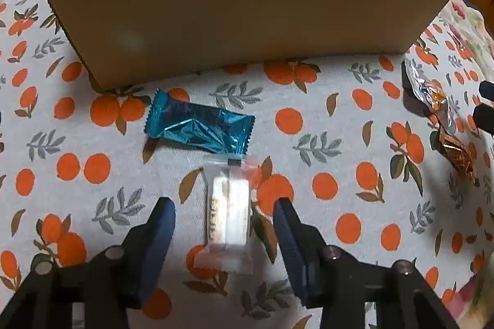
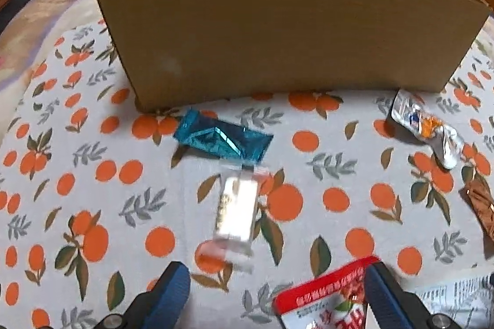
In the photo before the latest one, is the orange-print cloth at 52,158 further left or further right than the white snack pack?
left
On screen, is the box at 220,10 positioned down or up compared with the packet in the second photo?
up
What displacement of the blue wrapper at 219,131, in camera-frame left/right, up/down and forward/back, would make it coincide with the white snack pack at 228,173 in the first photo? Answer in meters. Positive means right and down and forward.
0.006, 0.025, -0.008
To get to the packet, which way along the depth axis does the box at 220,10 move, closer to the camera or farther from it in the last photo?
farther
